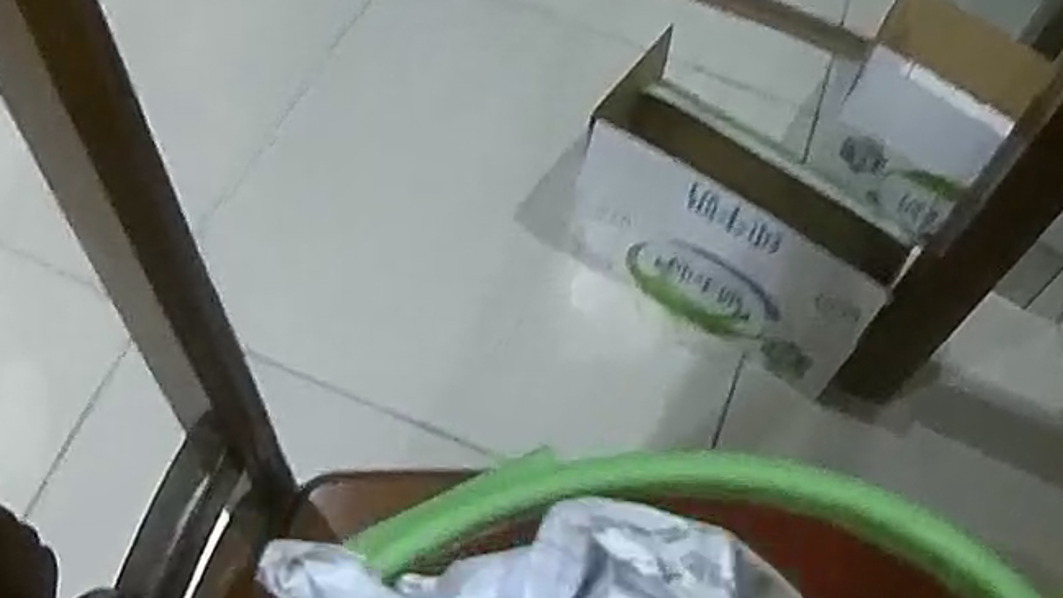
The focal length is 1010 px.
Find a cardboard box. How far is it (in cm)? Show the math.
Position in the image: (744, 244)
Endpoints: (594, 115), (854, 345)
Size in pixels = √((854 − 594)² + (345 − 115)²) = 347 px
Actual size ≈ 33.4 cm
Distance = focal length × actual size / size in pixels = 1010 × 33.4 / 347 = 97.2 cm
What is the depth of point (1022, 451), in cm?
102.5
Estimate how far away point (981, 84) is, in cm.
102.3
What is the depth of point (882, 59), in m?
1.021
